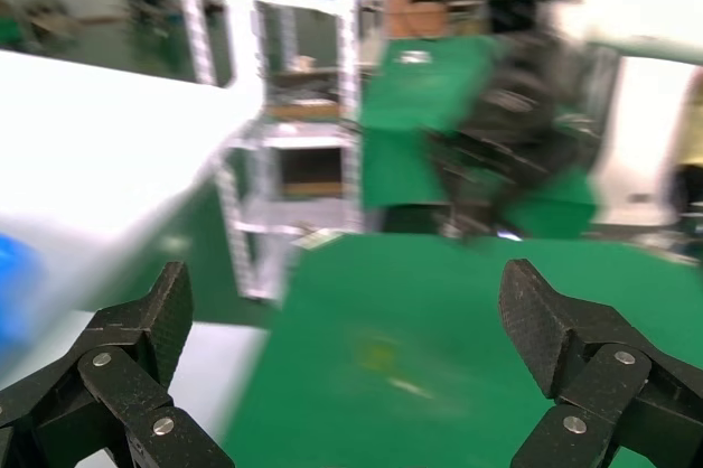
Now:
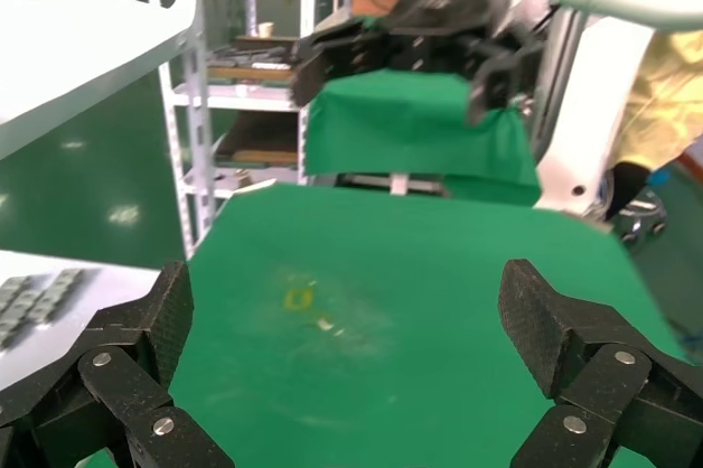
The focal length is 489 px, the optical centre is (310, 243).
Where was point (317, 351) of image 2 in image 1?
[403, 413]
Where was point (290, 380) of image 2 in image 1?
[381, 446]
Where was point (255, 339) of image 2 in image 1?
[342, 404]
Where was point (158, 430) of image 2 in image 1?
on the gripper
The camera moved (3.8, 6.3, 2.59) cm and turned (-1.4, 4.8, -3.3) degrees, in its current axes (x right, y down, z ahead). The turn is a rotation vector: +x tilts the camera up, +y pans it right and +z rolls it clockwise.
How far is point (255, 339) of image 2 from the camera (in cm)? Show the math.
Match in image 1: (342, 404)
Lens distortion: small
Corrected for the turn = (342, 404) rotated by (1.4, -4.8, 3.3) degrees = (292, 391)
Parallax in y = 391 - 339 = 52 px
Pixels from centre = 391 - 243 = 148 px
Depth = (focal length · move down - pixels from centre · move ahead) / parallax = (489 · 6.3 - 148 · 2.59) / 52 = (3080.7 - 383.32) / 52 = 2697.38 / 52 = 51.9 cm
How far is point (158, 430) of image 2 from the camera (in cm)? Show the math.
Match in image 1: it moves with the camera, so can't triangulate
Depth by eye ≈ 8.7 cm
